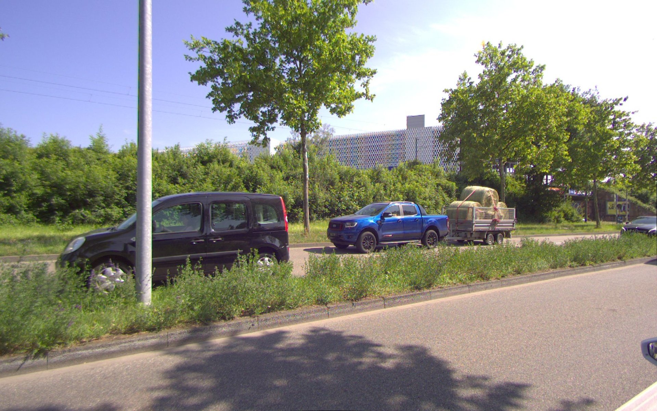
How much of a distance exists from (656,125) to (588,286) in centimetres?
4753

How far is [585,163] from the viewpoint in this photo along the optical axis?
1122 inches

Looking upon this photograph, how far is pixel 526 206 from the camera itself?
4375 centimetres

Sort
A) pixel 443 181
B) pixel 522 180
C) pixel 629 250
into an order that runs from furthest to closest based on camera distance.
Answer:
1. pixel 522 180
2. pixel 443 181
3. pixel 629 250

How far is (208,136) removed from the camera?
2967 centimetres

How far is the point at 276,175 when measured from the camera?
29199 mm

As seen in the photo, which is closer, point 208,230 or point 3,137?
point 208,230

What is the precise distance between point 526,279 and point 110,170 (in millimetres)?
22792

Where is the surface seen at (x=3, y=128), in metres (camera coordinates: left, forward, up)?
(21.86, 22.48, 5.10)

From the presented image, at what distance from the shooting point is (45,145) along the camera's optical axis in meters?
23.2

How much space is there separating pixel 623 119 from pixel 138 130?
36628 mm

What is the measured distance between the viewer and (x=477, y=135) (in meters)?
20.5

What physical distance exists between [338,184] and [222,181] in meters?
12.1

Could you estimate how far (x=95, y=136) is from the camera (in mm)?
26428

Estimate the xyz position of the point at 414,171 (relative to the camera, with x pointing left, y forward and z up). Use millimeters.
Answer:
(-10168, 41047, 4244)

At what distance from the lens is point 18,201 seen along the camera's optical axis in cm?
1865

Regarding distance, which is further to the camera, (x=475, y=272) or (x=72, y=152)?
(x=72, y=152)

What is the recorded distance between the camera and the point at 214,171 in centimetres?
2739

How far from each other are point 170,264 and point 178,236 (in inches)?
19.5

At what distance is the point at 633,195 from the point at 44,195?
9488 cm

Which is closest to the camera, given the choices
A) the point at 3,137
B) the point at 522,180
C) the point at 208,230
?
the point at 208,230

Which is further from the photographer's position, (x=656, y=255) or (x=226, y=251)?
(x=656, y=255)

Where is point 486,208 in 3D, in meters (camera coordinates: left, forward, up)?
(-7.27, 15.72, -0.01)
